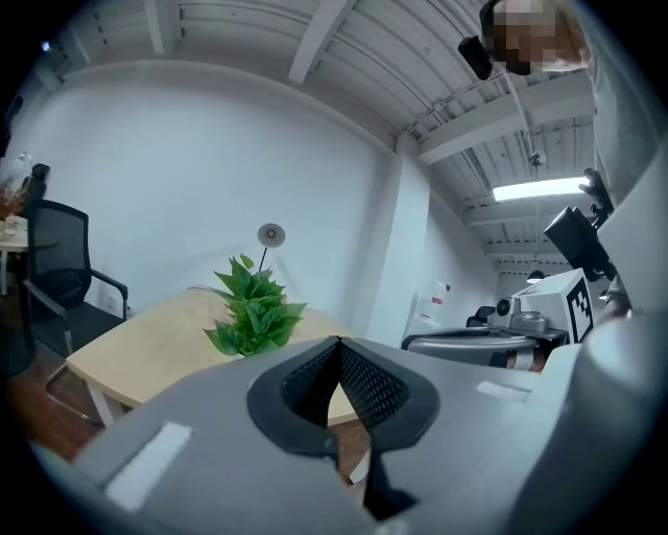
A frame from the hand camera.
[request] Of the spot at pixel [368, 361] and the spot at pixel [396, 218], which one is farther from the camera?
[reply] spot at pixel [396, 218]
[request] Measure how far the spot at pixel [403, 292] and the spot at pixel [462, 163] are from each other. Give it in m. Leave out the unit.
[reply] 2.13
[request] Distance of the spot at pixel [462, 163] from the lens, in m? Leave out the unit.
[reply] 1.68
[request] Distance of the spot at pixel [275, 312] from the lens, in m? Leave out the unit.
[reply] 0.30
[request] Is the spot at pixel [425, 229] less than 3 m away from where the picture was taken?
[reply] yep
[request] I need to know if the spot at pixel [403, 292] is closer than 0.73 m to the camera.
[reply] nope
